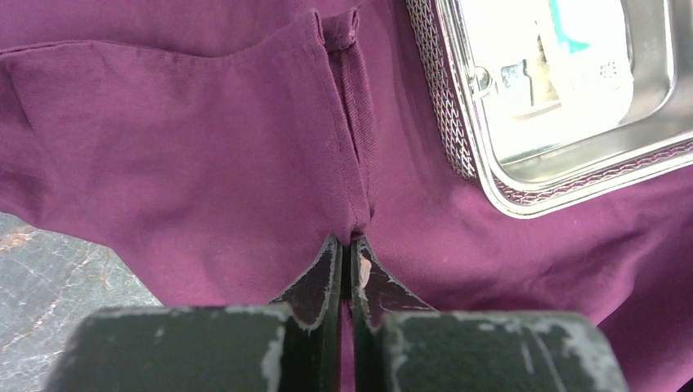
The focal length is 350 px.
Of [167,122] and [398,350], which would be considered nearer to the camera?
[398,350]

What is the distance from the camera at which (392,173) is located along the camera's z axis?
22.6cm

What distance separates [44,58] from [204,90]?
0.080 meters

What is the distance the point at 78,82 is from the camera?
18.9cm

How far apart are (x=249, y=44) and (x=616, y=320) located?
12.18 inches

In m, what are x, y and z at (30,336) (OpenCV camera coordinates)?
(-0.217, 0.094, 0.237)

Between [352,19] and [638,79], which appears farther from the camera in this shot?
[638,79]

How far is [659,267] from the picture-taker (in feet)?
0.839

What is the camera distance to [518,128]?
0.734 feet

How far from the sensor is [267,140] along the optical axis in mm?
200

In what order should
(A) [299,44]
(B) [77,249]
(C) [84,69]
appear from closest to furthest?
(A) [299,44], (C) [84,69], (B) [77,249]

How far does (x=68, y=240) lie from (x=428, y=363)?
0.273m

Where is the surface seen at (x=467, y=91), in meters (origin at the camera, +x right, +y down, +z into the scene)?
(0.052, -0.048, 0.160)

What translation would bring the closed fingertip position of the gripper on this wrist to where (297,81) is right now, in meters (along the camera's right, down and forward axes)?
(-0.025, -0.075, 0.024)

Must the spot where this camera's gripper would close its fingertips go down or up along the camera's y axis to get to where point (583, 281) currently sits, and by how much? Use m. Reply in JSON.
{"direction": "down", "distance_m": 0.042}

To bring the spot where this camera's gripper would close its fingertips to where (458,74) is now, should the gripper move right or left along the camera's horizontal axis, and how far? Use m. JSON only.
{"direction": "right", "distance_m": 0.050}

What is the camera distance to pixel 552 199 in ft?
0.577

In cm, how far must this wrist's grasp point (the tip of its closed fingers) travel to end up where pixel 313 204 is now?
6.0

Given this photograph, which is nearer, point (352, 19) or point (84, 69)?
point (352, 19)

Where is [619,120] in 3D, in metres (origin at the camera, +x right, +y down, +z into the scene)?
(0.181, -0.052, 0.236)

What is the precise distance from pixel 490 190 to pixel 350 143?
0.072m

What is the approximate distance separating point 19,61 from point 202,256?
138 millimetres

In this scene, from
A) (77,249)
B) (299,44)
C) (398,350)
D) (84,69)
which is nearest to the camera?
(398,350)

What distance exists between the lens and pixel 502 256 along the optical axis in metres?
0.248

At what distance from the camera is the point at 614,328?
0.828 ft

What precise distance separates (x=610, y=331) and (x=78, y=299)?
0.372 meters

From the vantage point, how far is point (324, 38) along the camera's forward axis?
16.7 cm
